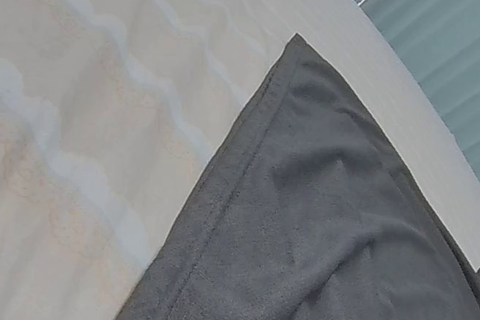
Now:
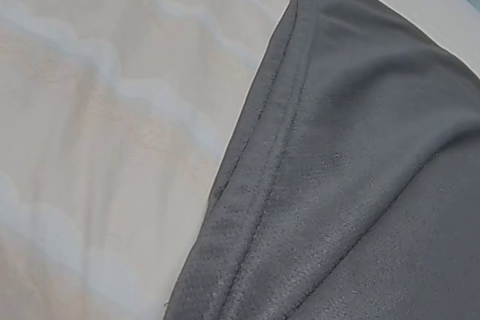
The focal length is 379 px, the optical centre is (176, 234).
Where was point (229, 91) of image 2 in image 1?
[168, 186]
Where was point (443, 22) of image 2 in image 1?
[403, 128]
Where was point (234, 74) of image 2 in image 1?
[180, 166]
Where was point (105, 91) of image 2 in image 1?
[34, 165]
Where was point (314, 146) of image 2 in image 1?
[240, 264]
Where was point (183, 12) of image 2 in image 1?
[147, 81]
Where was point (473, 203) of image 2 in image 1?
out of view
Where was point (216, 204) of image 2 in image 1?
out of view
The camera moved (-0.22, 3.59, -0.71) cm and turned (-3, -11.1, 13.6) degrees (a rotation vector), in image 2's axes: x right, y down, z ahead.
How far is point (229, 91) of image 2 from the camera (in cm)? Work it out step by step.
Match in image 1: (168, 186)
Lens distortion: too large to triangulate
Depth by eye ~ 17.7 cm
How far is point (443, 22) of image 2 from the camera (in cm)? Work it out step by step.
Match in image 1: (403, 128)
Lens distortion: too large to triangulate
Depth by eye ~ 45.9 cm
